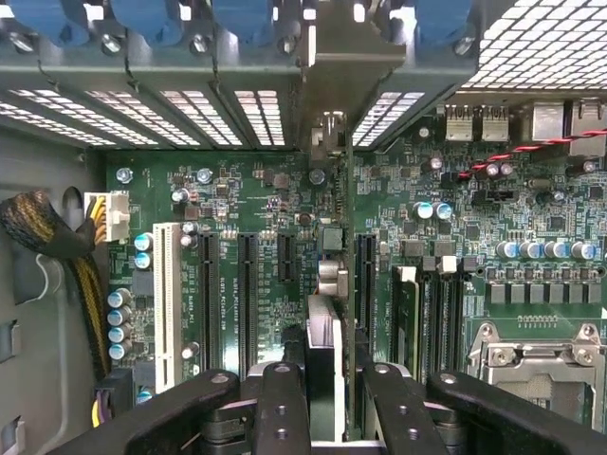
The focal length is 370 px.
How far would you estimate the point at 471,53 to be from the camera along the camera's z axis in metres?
0.09

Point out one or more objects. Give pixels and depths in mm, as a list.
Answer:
- gpu [325,350]: 120 mm

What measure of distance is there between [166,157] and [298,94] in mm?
114

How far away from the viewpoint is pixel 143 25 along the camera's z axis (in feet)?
0.25

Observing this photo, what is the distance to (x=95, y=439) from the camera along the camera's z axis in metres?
0.07

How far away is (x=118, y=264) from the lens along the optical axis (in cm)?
19.7

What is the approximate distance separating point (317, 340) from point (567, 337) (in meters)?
0.16

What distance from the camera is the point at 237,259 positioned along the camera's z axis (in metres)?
0.20

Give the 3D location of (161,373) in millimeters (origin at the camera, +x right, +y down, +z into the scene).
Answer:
(-71, 72, 187)

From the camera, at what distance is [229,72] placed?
3.47 inches

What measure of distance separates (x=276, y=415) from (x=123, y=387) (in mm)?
141

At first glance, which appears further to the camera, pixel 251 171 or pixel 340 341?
pixel 251 171

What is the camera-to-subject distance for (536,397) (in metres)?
0.20

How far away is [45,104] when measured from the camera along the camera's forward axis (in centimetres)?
11.3

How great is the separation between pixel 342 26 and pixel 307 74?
14mm

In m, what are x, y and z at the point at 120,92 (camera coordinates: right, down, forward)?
(-0.050, -0.039, 0.102)

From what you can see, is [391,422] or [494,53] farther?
[494,53]

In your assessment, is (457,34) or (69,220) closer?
(457,34)
